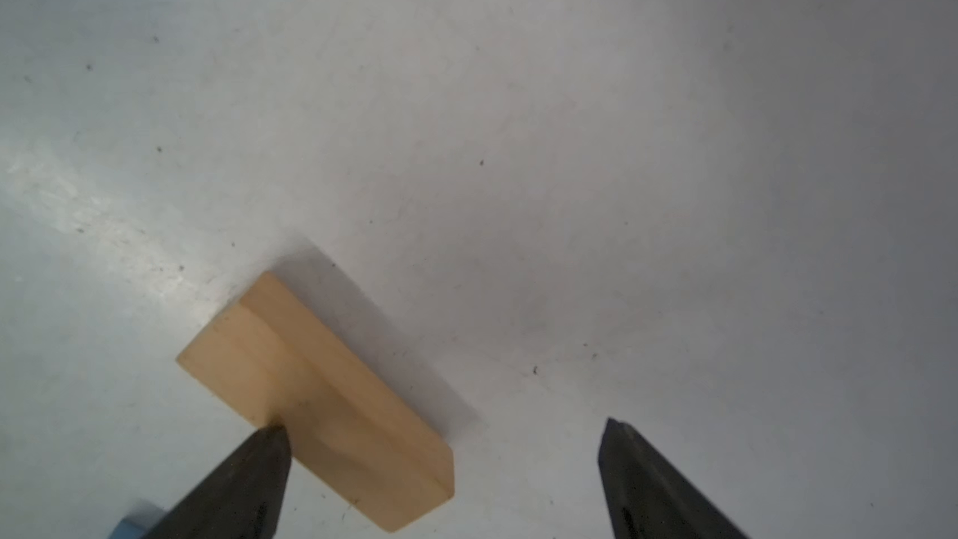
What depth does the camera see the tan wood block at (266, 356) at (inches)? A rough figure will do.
Around 3 in

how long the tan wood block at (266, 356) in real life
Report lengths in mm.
Around 74 mm

